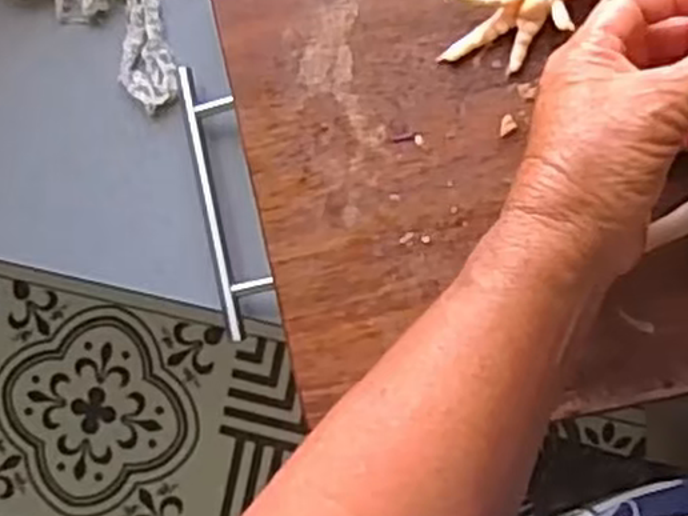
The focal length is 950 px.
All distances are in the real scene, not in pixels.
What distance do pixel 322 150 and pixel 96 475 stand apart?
102.8 cm

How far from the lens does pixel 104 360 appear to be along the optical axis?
1361 mm

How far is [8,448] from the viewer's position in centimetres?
137.9

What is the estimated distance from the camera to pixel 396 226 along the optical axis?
459 mm

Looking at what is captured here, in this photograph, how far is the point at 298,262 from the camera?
46.5cm

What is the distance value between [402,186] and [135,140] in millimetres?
150

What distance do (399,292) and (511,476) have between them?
0.410 ft

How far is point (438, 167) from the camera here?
45.5cm

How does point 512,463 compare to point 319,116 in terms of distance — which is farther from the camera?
point 319,116

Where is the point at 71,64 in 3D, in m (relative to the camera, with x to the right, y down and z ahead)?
(-0.151, -0.108, 0.515)

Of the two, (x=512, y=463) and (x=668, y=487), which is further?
(x=668, y=487)

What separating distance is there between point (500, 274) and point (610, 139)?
0.216 ft

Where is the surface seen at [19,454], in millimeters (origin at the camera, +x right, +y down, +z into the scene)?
(-464, 276, 1377)

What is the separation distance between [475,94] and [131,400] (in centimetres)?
101.4

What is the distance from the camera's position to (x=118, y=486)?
1.365 m

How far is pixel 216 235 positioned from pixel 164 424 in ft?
3.015

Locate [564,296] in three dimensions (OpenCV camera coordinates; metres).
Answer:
(0.082, 0.014, 0.359)

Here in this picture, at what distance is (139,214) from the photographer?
507 mm

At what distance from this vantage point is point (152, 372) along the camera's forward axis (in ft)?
4.429

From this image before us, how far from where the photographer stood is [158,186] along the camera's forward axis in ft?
1.644
